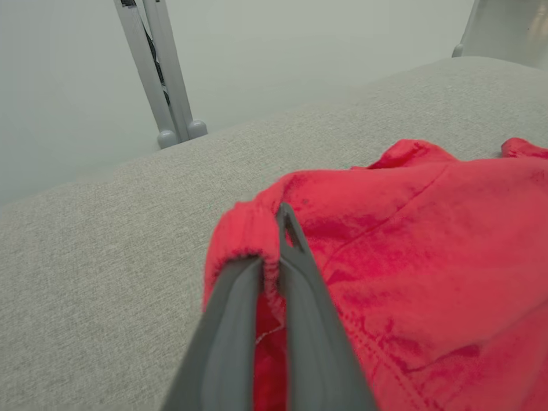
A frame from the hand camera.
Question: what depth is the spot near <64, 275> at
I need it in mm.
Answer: ~182 millimetres

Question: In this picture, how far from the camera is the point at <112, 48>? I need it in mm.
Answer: ~443 millimetres

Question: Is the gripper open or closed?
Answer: The gripper is closed, pinching the fabric.

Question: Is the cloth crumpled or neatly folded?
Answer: Crumpled

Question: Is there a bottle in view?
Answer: No, there isn't.

